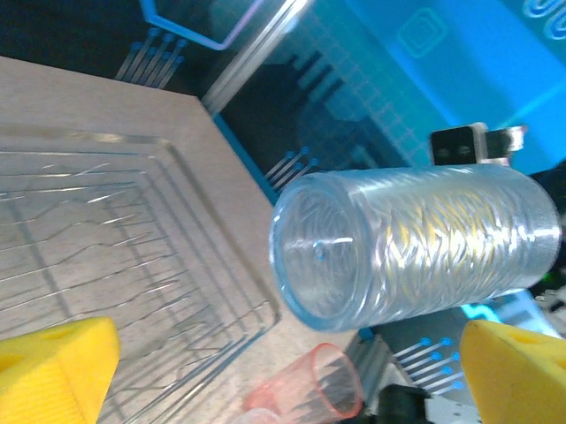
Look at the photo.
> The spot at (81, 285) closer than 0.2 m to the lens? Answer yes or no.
No.
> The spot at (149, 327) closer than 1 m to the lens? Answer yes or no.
Yes.
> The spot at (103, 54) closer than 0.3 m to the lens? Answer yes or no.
No.
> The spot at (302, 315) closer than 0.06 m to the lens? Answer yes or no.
No.
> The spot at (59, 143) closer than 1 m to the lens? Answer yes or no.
Yes.
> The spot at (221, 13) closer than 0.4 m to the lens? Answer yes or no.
No.
